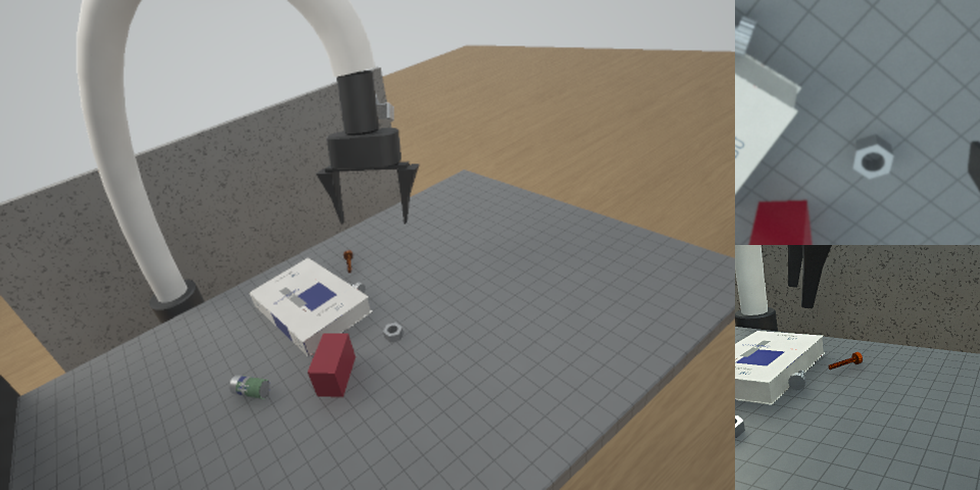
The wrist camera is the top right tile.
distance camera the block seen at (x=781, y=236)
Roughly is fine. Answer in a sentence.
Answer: The block seen at (x=781, y=236) is at a depth of 12 inches.
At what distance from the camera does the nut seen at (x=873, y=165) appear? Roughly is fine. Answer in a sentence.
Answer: The nut seen at (x=873, y=165) appears at a camera distance of 13 inches.
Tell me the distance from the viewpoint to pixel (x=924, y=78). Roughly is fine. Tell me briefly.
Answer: Along the camera's viewing axis, pixel (x=924, y=78) is 12 inches out.
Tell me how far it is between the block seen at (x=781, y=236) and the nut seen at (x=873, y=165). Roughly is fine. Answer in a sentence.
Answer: The direct distance between the block seen at (x=781, y=236) and the nut seen at (x=873, y=165) works out to 3 inches.
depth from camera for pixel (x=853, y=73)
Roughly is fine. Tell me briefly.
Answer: The depth of pixel (x=853, y=73) is 11 inches.
